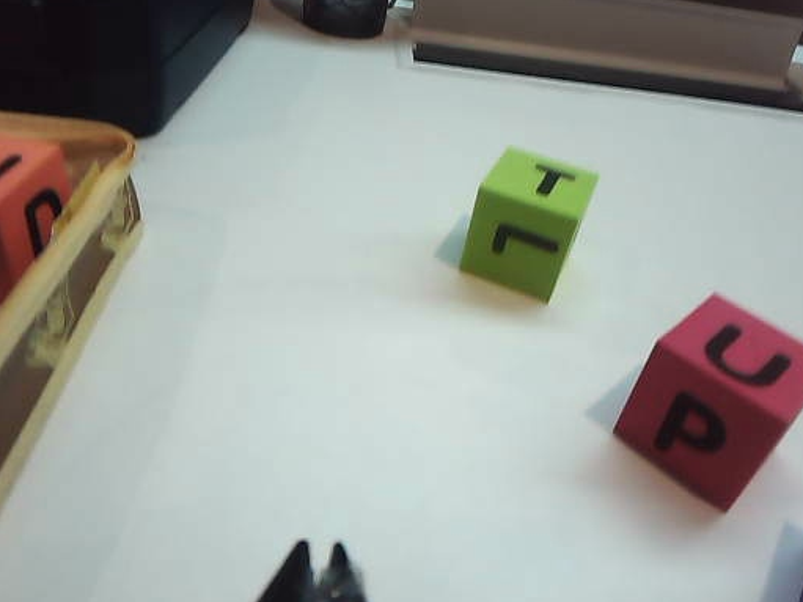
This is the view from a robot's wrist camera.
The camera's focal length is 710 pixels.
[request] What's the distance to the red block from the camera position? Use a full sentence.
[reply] The picture puts the red block at a depth of 10.1 inches.
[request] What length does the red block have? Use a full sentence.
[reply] The longest measurement of the red block is around 2.8 inches.
